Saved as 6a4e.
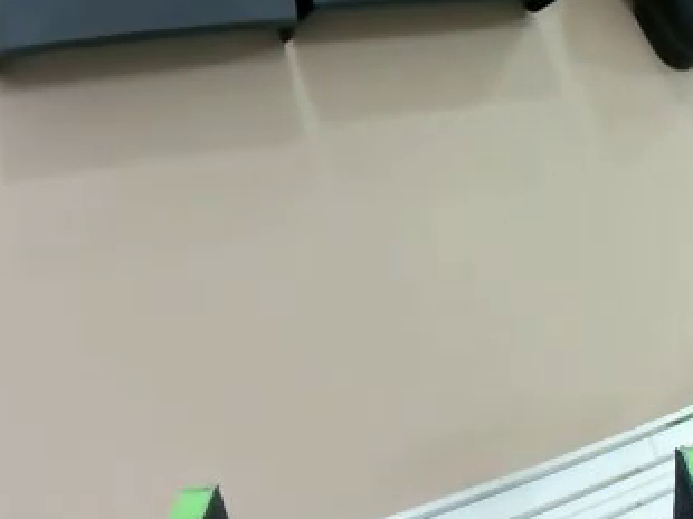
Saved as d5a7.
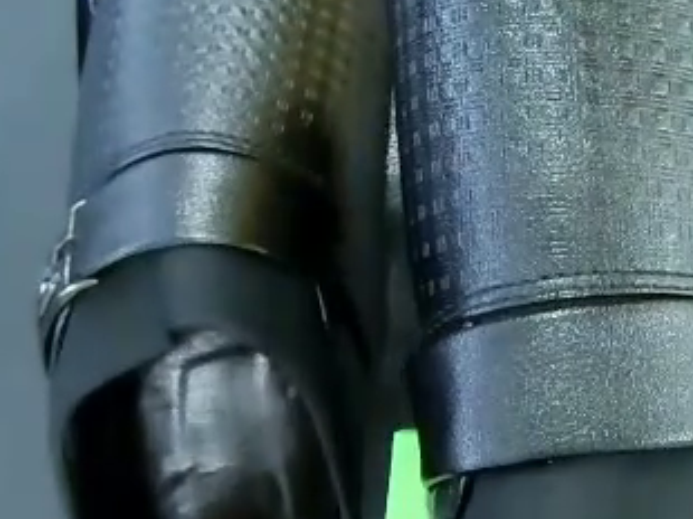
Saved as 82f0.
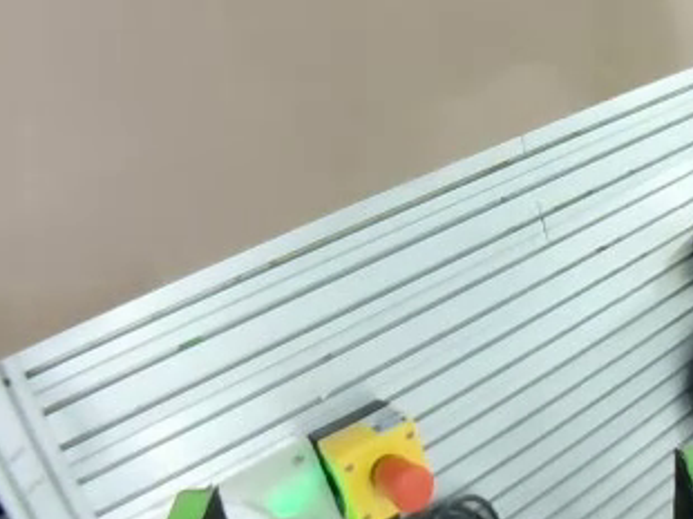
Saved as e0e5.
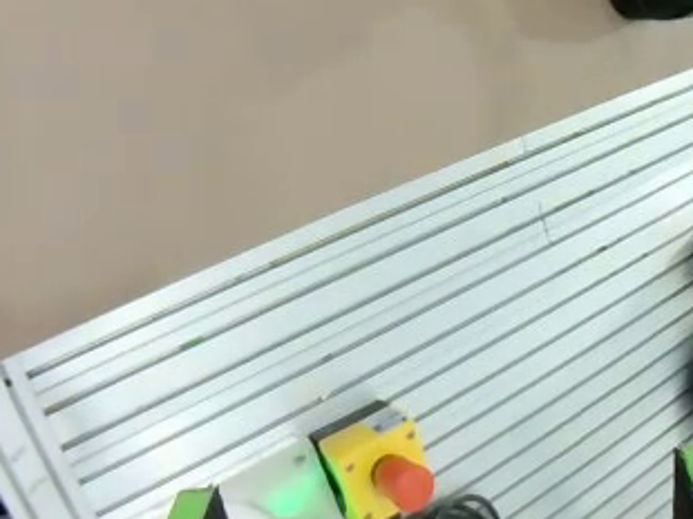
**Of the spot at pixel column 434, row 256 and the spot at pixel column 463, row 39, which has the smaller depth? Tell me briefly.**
The spot at pixel column 463, row 39 is in front.

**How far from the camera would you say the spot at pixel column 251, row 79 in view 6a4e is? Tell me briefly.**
Roughly 59.9 cm.

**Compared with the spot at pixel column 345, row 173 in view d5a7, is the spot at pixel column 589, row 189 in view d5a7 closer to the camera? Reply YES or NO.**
YES.

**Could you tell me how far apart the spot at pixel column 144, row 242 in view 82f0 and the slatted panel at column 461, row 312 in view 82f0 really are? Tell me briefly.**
They're about 34.9 cm apart.

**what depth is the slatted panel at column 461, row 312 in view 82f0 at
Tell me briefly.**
I'd say 71.9 cm.

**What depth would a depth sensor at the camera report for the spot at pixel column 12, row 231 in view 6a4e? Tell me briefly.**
That's 52.3 cm.

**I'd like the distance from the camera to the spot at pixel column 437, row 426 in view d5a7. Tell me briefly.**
I'd estimate 10.9 cm.

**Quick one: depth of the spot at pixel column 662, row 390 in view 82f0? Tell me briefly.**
That's 85.0 cm.

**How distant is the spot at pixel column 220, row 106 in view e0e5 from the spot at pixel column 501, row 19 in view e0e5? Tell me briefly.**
Looks like 21.1 cm.

